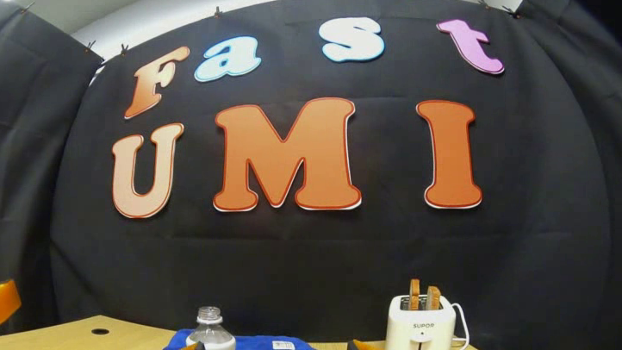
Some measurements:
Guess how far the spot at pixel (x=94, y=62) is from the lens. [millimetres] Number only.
1096

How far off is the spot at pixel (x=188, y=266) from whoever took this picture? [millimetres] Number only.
533

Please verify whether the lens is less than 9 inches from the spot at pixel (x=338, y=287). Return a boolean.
false

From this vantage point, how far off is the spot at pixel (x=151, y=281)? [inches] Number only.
21.1

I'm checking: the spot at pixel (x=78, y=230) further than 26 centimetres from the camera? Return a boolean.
true

